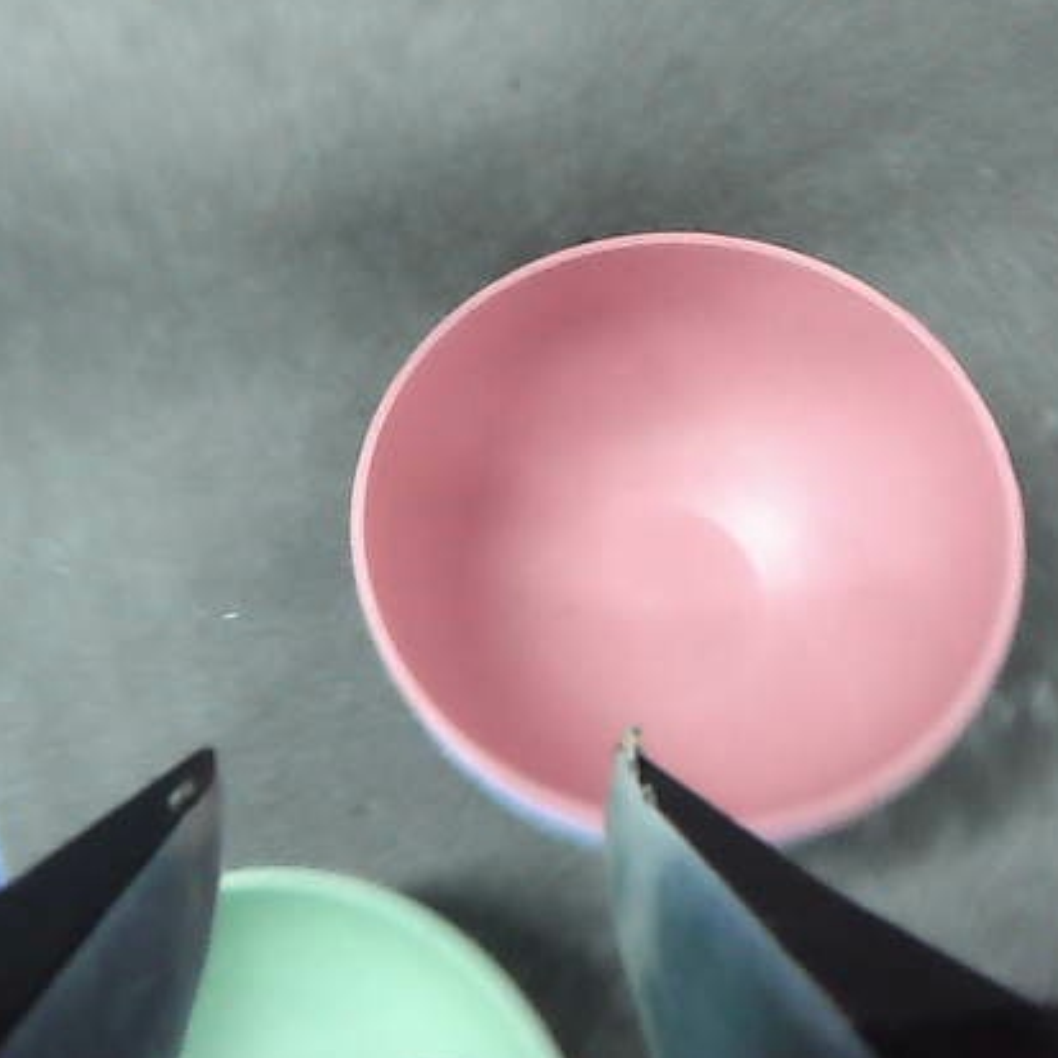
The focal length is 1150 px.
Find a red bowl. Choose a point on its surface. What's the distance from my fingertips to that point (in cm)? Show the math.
Where the fingertips would meet: pixel (416, 777), depth ≈ 13.4 cm
Red bowl: pixel (685, 493), depth ≈ 34.2 cm
Ahead = object depth - fingertip depth = 34.2 - 13.4 = 20.8 cm
Right of the fingertips ≈ 8.0 cm
Down from the fingertips ≈ -4.4 cm
Straight-line distance = √(ahead² + right² + down²) = √(20.8² + 8.0² + (-4.4)²) = 22.7 cm
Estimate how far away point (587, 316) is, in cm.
30.5
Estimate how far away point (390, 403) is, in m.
0.27
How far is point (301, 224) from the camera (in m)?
0.41
